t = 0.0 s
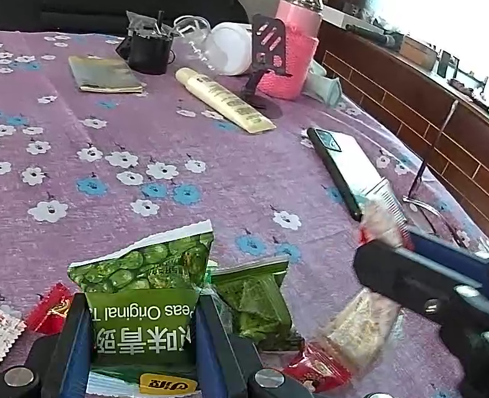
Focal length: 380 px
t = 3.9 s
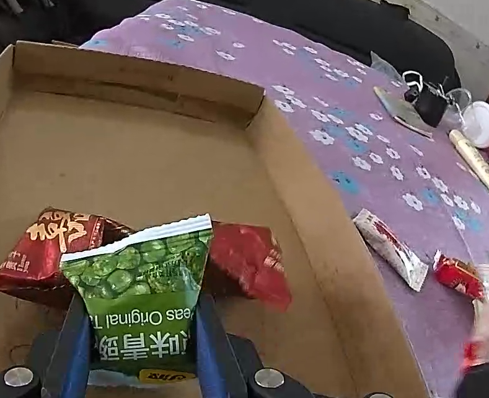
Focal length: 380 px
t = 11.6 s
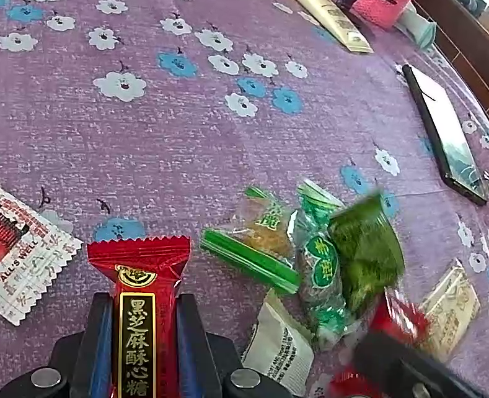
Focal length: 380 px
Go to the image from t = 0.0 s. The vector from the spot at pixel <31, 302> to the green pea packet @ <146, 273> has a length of 11 centimeters.
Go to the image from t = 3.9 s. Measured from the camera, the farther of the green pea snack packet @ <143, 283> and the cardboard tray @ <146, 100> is the cardboard tray.
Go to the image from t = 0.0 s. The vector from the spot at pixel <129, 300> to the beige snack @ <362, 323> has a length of 18 centimeters.
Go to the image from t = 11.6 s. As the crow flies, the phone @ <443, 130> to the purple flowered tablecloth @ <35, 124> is 35 centimeters.
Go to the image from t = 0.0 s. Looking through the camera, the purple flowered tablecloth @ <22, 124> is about 30 centimeters away.
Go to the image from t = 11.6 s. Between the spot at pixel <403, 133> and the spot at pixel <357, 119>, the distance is 6 centimeters.
